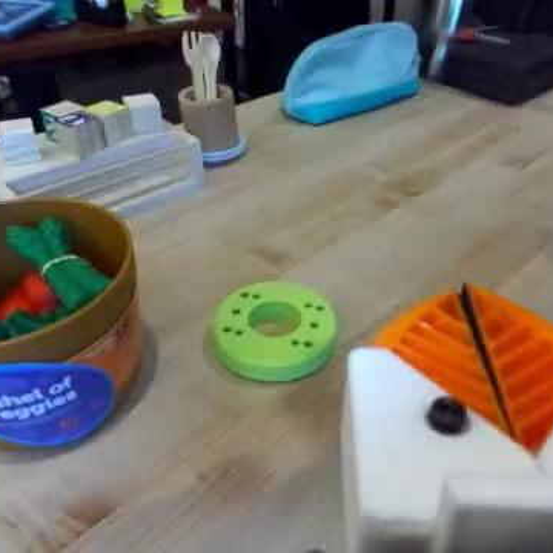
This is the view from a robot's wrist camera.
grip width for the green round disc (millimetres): 85
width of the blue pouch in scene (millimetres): 97
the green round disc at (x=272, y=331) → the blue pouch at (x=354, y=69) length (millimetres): 451
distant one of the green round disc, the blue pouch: blue pouch
